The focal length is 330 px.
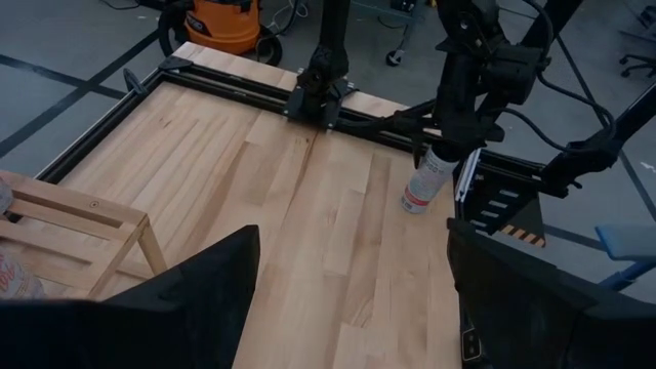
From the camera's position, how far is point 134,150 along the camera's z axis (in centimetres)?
64.7

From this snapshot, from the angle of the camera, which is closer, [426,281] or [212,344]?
[212,344]

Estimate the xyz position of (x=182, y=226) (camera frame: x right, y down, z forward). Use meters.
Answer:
(-0.252, 0.065, 0.565)

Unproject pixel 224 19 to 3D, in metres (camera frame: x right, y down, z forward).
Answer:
(-0.681, -1.087, 2.135)

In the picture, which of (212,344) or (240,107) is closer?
(212,344)

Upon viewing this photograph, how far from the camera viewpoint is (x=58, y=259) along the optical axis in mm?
330

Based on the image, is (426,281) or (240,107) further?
(240,107)

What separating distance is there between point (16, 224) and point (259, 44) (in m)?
2.470

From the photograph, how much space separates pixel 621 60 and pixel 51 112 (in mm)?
4951

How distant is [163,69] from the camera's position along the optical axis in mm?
792

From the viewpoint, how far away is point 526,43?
0.558m

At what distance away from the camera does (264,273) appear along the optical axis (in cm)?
54.3

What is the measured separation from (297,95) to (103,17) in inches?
100.81

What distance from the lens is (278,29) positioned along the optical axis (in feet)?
9.057

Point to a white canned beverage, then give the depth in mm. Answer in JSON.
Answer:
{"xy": [422, 185], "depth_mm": 631}

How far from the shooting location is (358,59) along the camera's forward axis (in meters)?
2.690

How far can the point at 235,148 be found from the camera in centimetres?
70.3

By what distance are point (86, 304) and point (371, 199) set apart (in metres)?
0.660
